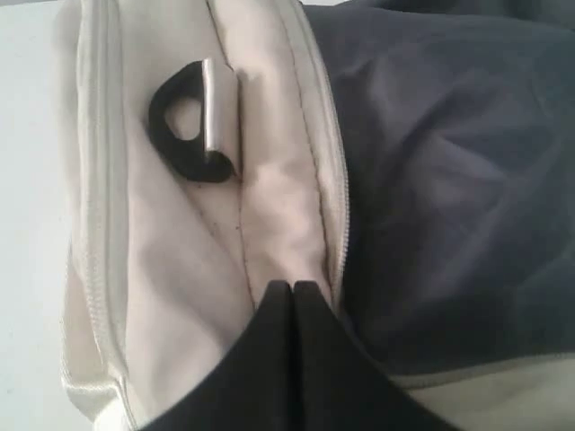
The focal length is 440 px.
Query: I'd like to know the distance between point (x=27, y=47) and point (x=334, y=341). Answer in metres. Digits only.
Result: 0.548
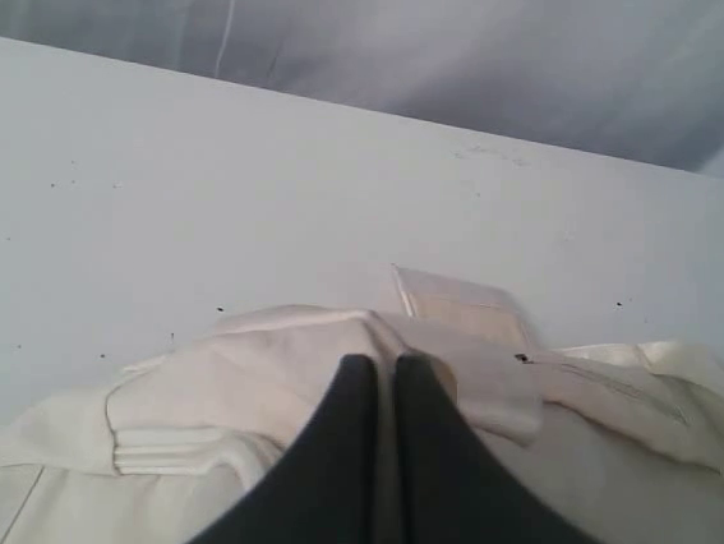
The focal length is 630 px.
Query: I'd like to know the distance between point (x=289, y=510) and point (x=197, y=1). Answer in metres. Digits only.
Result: 0.520
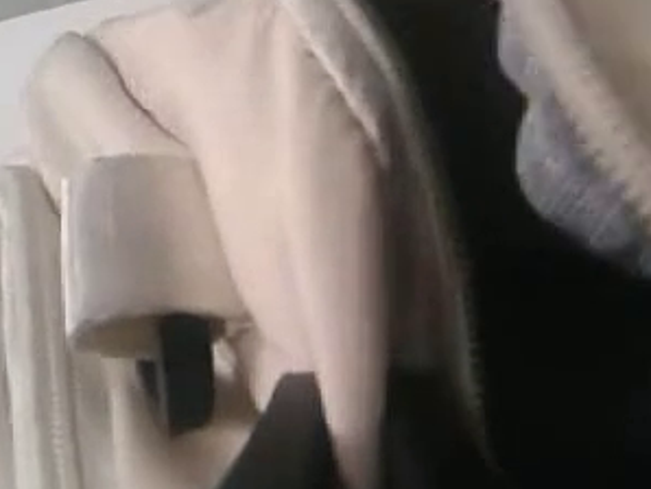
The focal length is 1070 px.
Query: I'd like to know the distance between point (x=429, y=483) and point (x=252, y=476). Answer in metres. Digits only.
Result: 0.015
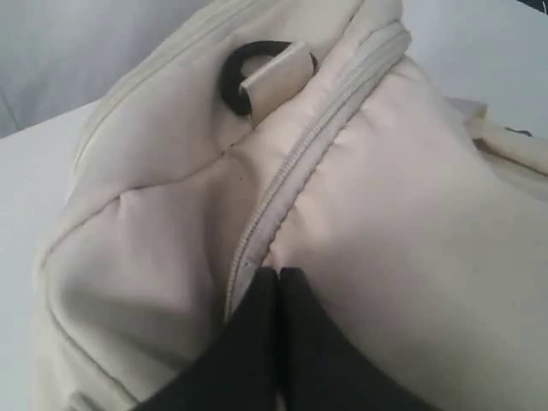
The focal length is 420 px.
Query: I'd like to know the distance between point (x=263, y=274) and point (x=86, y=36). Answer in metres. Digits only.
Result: 0.408
